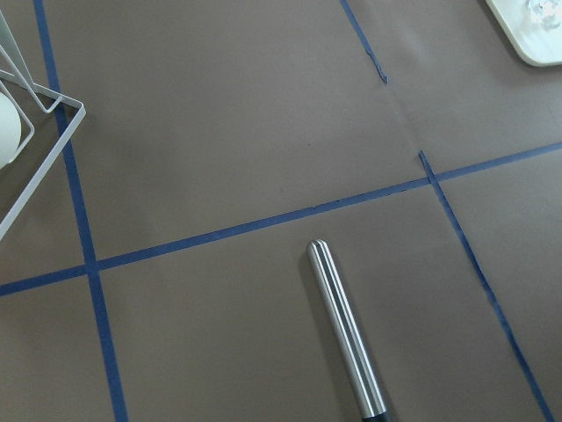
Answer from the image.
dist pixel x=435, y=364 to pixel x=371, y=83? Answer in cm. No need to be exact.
36
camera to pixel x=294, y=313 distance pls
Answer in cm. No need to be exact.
41
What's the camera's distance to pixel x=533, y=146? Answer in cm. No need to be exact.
58
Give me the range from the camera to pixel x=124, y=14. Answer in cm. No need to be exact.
50
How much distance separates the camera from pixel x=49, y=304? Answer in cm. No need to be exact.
36
